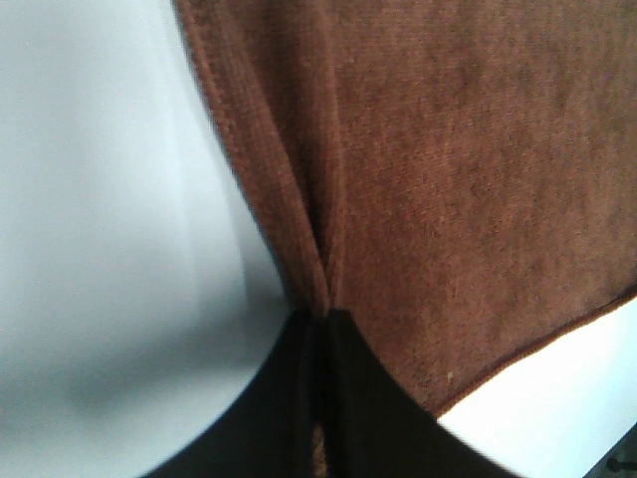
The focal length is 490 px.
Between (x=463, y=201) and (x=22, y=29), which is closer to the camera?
(x=22, y=29)

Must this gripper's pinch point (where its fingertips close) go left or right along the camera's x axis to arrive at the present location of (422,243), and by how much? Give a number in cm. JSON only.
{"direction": "right", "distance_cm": 3.3}

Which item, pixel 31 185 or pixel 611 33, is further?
pixel 611 33

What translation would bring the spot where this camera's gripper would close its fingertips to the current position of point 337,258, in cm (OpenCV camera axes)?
(0.6, -2.1, 1.0)

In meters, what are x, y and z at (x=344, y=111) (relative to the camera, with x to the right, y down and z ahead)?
(0.007, -0.028, 0.127)

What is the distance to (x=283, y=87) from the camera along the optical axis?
4.59 inches

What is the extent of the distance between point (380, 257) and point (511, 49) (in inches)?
3.42

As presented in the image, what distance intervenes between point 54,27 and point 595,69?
0.201 metres

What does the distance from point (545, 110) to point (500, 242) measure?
0.053 metres

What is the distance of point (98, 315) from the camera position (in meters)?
0.100

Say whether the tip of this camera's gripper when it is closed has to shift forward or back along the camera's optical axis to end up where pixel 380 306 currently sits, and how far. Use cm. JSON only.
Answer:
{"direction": "forward", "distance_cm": 2.4}

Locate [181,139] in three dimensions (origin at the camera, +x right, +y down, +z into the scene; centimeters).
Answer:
(-2.9, -1.6, 10.4)

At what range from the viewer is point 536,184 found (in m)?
0.189

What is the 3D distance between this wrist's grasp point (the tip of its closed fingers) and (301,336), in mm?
20

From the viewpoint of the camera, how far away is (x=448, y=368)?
169mm

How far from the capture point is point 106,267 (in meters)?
0.099

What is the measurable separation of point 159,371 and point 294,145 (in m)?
0.060

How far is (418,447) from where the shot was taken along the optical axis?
0.066 m

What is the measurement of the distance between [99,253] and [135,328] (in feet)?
0.060

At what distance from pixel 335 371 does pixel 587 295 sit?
0.606 ft

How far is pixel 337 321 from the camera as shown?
11.0 centimetres

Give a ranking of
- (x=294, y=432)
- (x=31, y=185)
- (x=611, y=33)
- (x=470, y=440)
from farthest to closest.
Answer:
(x=611, y=33)
(x=470, y=440)
(x=31, y=185)
(x=294, y=432)

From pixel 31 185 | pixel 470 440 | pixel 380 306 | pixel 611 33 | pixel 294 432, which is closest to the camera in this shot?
pixel 294 432

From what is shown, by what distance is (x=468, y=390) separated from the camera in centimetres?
17.6

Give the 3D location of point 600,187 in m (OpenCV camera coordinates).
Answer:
(0.127, -0.013, 0.221)

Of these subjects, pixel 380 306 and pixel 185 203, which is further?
pixel 380 306

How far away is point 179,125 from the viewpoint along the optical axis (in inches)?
4.08
